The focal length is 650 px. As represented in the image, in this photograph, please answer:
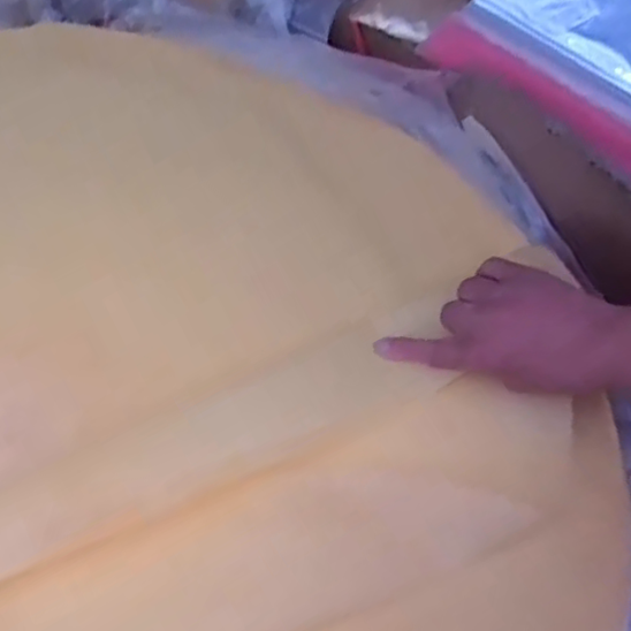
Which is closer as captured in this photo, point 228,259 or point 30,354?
point 30,354

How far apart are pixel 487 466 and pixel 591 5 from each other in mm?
373

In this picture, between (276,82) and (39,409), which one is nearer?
(39,409)

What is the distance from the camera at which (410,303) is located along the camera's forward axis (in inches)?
22.50

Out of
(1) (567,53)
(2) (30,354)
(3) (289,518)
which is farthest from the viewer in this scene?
(1) (567,53)

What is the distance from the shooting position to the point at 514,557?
43.0 centimetres

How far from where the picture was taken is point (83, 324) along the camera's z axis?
19.16 inches

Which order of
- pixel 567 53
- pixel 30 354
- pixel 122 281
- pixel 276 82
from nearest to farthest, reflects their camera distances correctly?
pixel 30 354 < pixel 122 281 < pixel 567 53 < pixel 276 82

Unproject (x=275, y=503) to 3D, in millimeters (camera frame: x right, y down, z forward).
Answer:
(-28, 127, 425)

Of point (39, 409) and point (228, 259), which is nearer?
point (39, 409)

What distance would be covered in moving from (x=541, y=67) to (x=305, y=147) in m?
0.188

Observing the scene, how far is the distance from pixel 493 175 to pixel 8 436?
443 millimetres

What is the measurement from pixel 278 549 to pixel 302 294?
0.725 ft

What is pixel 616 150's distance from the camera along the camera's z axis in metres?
0.549

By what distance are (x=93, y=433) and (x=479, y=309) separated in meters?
0.278

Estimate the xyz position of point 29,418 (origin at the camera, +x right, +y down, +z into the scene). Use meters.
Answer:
(-0.208, 0.074, 0.438)

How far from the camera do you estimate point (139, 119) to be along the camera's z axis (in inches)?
25.13

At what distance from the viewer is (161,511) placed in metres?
0.415

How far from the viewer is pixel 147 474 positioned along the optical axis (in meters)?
0.427

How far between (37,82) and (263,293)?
316mm

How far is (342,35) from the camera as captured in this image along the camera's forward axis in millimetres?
697

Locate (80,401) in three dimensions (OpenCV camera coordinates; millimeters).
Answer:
(-173, 63, 451)

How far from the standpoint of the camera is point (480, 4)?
0.616m
